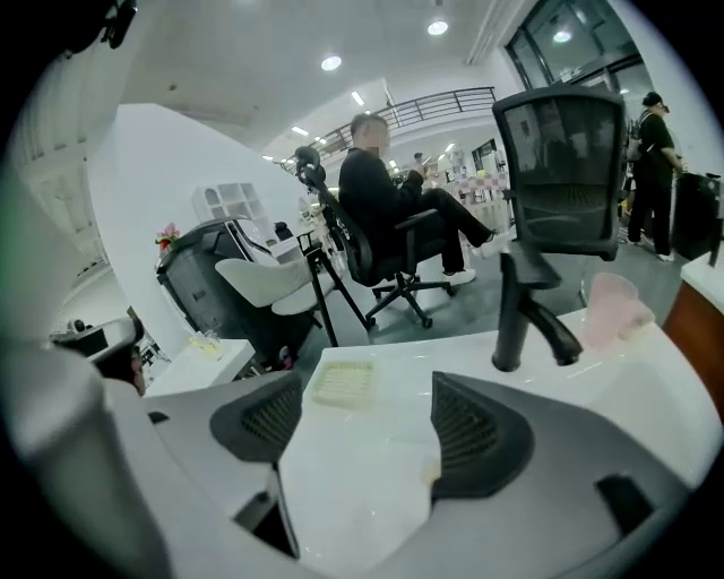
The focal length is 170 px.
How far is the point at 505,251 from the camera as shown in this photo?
5.84 inches

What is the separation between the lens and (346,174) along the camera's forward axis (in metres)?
0.707

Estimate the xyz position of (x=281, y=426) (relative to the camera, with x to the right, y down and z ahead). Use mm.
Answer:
(-42, 66, 65)

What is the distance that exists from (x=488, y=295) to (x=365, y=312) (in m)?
0.929

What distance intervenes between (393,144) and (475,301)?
17.917 feet

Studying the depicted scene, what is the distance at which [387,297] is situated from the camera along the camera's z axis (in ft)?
3.918

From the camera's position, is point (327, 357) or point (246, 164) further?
point (246, 164)

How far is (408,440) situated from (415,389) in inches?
2.99

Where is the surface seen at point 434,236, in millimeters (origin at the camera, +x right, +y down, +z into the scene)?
(389, -309, 913)

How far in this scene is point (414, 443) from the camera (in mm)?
175

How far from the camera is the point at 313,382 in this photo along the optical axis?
0.311 metres

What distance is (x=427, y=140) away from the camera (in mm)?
3976

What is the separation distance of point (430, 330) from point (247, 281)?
998 mm

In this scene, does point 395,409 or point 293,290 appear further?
point 293,290

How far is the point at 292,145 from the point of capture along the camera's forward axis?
15.378 feet

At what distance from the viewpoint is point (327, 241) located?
399.7 cm

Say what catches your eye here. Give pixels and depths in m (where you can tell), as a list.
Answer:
- pink cup (613, 308)
- pale yellow-green soap dish (343, 382): 0.292 m
- black faucet (522, 312): 0.152 m

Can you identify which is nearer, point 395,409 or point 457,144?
point 395,409
